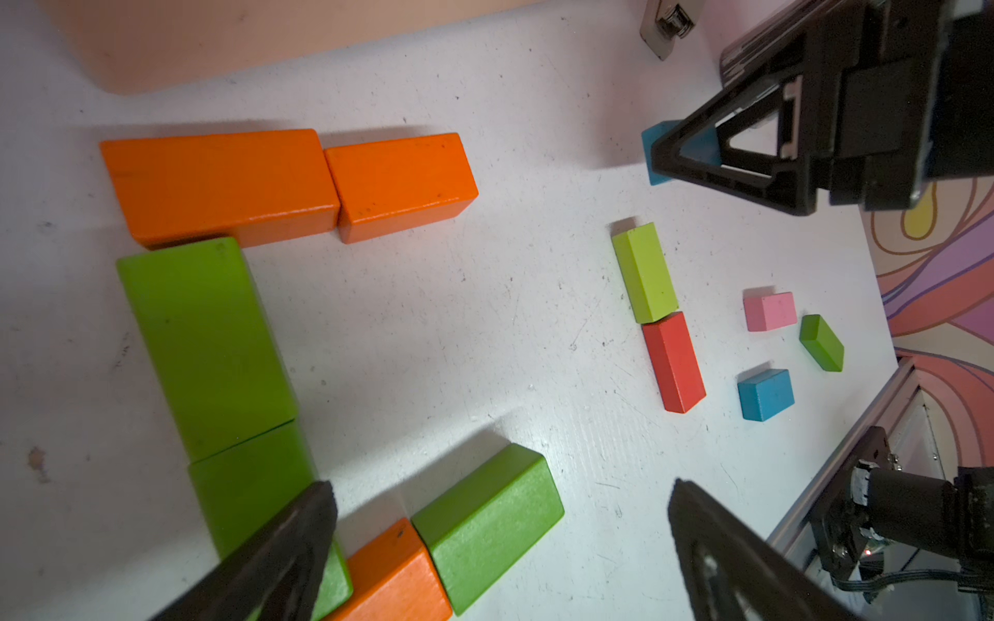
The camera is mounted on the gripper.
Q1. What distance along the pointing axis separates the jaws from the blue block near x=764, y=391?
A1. It's 16.0cm.

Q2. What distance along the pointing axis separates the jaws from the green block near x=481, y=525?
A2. It's 2.5cm.

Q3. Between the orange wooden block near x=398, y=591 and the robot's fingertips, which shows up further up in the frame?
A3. In the frame, the robot's fingertips appear further up.

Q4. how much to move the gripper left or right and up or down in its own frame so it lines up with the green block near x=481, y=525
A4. Move the gripper 0.7cm to the left and 4.9cm down.

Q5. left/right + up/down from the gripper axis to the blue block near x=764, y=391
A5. In the end effector's frame, pointing the fingers straight at the blue block near x=764, y=391 calls for a shift of 21.7cm to the right and 9.8cm down.

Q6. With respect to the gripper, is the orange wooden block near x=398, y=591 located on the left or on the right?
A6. Left!

